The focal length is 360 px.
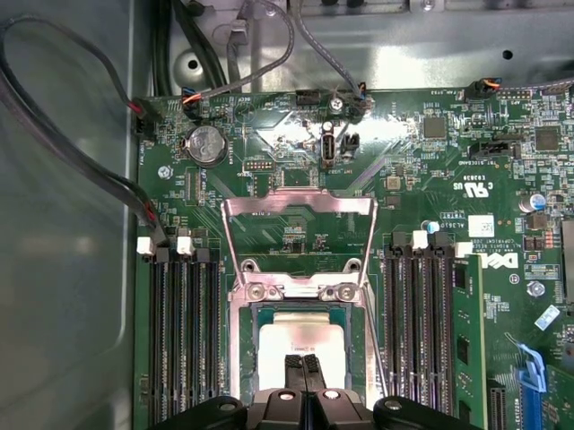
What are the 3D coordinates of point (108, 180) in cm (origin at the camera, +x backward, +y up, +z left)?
(-13.5, 1.5, 6.8)

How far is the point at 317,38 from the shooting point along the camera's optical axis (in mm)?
209

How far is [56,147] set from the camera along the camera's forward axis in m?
0.115

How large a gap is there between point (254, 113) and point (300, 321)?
114mm

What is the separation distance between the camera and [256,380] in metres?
0.179

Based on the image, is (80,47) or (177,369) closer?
(80,47)

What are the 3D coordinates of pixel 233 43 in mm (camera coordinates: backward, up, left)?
(-213, 106, 33)

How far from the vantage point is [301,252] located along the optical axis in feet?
0.617

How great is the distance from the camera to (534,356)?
6.48 inches

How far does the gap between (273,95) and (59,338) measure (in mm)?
152

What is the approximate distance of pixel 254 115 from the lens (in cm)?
19.5

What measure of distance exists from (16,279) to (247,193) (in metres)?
0.107

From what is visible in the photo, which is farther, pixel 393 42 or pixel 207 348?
pixel 393 42

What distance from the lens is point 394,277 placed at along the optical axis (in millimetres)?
182

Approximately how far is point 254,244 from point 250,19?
0.136 m

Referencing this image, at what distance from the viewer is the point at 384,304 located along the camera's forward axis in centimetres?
18.2

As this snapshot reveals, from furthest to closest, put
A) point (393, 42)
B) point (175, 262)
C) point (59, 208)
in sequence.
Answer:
point (393, 42) → point (175, 262) → point (59, 208)
